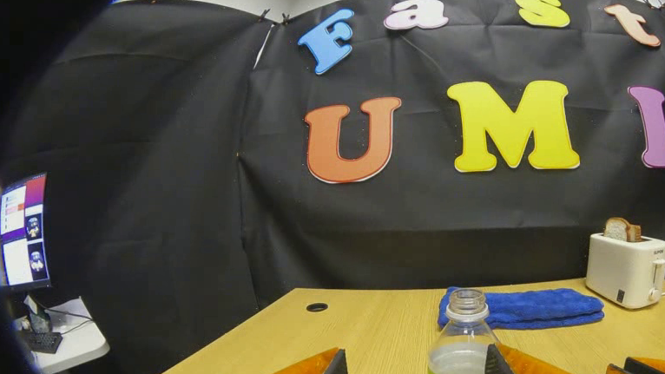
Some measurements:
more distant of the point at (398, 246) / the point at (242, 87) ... the point at (242, 87)
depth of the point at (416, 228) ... 632 millimetres
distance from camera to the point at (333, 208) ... 722 millimetres
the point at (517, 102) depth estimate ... 566 millimetres
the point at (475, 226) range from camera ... 576 millimetres
